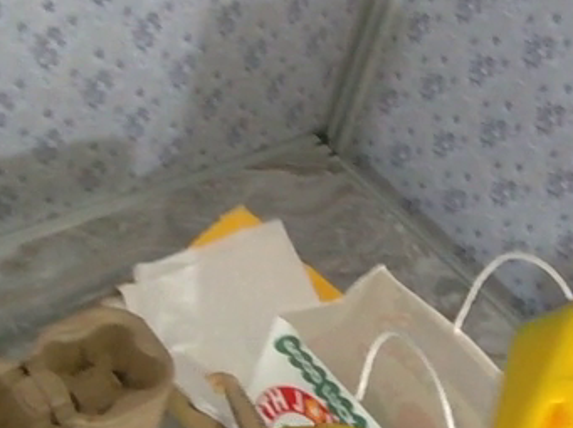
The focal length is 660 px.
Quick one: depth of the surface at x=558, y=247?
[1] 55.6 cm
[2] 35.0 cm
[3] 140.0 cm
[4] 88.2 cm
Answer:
4
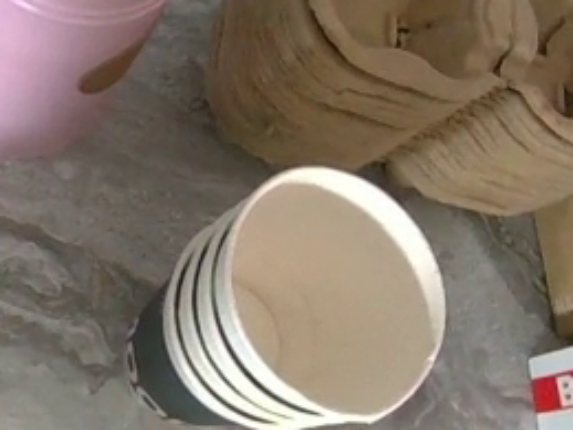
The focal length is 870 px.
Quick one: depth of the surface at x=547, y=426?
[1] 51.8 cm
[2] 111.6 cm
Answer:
1
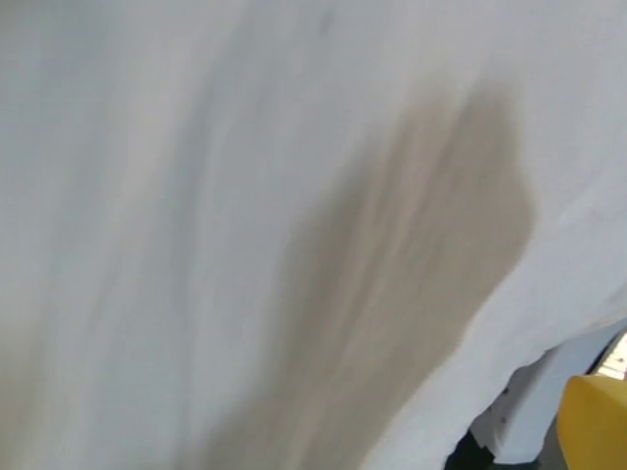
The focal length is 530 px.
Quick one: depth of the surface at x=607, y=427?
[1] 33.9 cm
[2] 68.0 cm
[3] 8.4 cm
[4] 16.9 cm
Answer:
3
